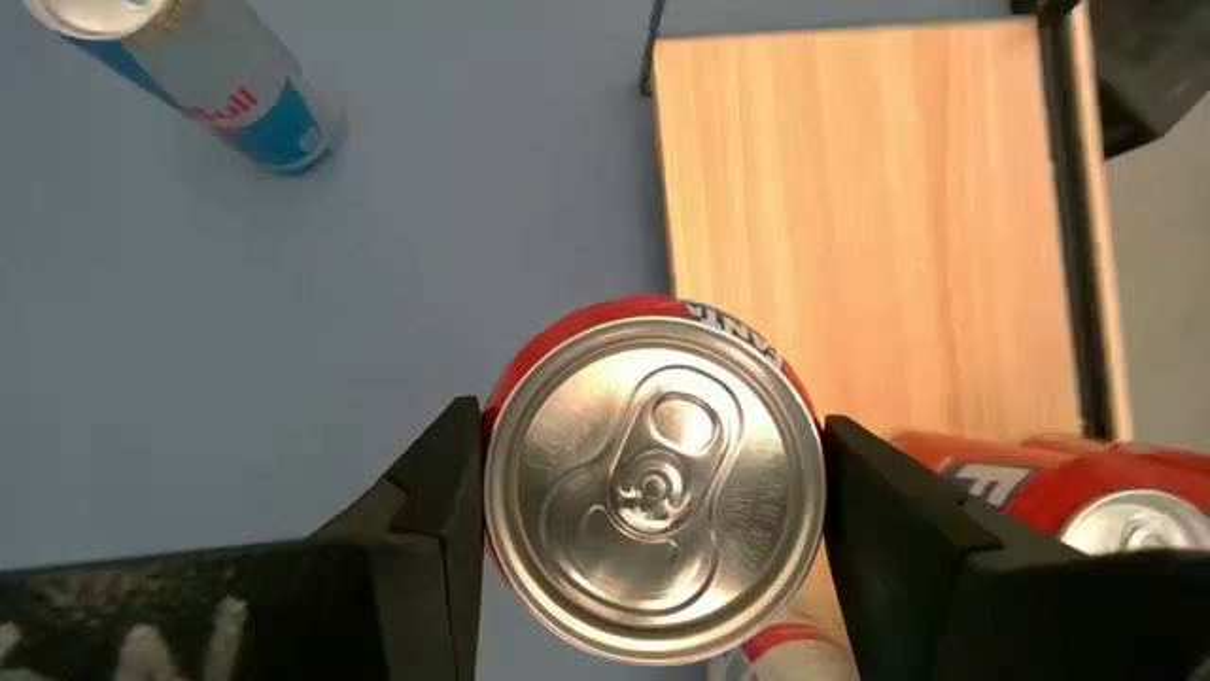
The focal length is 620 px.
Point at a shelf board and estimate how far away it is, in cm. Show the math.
Position in the image: (853, 226)
Endpoints: (670, 254), (1056, 219)
Size in pixels = sqrt((1056 - 670)**2 + (254 - 219)**2) = 388 px
Actual size ~ 21.1 cm
Distance = focal length * actual size / size in pixels = 620 * 21.1 / 388 = 33.7 cm
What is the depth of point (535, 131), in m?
0.379
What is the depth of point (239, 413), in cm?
34.6
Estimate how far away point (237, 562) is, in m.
0.037
